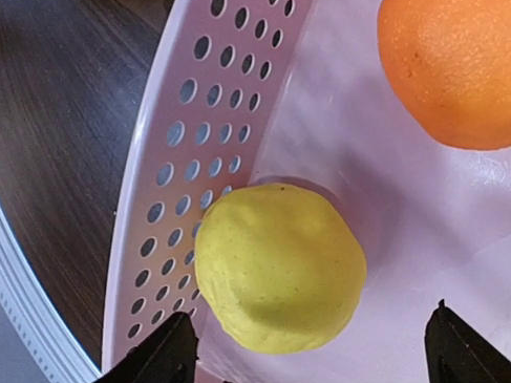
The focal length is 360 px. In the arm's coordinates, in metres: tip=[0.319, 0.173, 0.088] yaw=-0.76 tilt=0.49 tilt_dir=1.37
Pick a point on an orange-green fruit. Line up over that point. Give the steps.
Orange-green fruit: at (482, 38)
Going straight down, the gripper lands at: (329, 300)
Gap right in the image ≈ 0.047 m
Gap up in the image ≈ 0.081 m
Image right, in the arm's axes = (cos(yaw), sin(yaw)) = (cos(-0.76), sin(-0.76)) = (0.725, -0.689)
Image up, in the arm's axes = (-sin(yaw), cos(yaw)) = (0.689, 0.725)
Move = gap right × image right + gap up × image up = 0.047 × (0.725, -0.689) + 0.081 × (0.689, 0.725) = (0.090, 0.026) m
Target = tip + move = (0.319, 0.173) + (0.090, 0.026) = (0.409, 0.199) m
Distance to move = √(0.090² + 0.026²) = 0.094 m
Lined up before moving (within 0.02 m)? 0.094 ≥ 0.02, so no
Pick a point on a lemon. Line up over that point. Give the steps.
Lemon: at (281, 263)
Going straight down, the gripper lands at: (329, 300)
Gap right in the image ≈ -0.015 m
Gap up in the image ≈ 0.014 m
Image right, in the arm's axes = (cos(yaw), sin(yaw)) = (cos(-0.76), sin(-0.76)) = (0.725, -0.689)
Image up, in the arm's axes = (-sin(yaw), cos(yaw)) = (0.689, 0.725)
Move = gap right × image right + gap up × image up = -0.015 × (0.725, -0.689) + 0.014 × (0.689, 0.725) = (-0.001, 0.020) m
Target = tip + move = (0.319, 0.173) + (-0.001, 0.020) = (0.318, 0.193) m
Distance to move = √((-0.001)² + 0.020²) = 0.02002 m
Lined up before moving (within 0.02 m)? 0.02002 ≥ 0.02, so no
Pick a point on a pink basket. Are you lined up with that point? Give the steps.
Pink basket: at (267, 86)
Going straight down, the gripper lands at: (329, 300)
Gap right in the image ≈ -0.036 m
Gap up in the image ≈ 0.080 m
Image right, in the arm's axes = (cos(yaw), sin(yaw)) = (cos(-0.76), sin(-0.76)) = (0.725, -0.689)
Image up, in the arm's axes = (-sin(yaw), cos(yaw)) = (0.689, 0.725)
Move = gap right × image right + gap up × image up = -0.036 × (0.725, -0.689) + 0.080 × (0.689, 0.725) = (0.029, 0.083) m
Target = tip + move = (0.319, 0.173) + (0.029, 0.083) = (0.348, 0.256) m
Distance to move = √(0.029² + 0.083²) = 0.088 m
Lined up (within 0.02 m)? 0.088 ≥ 0.02, so no
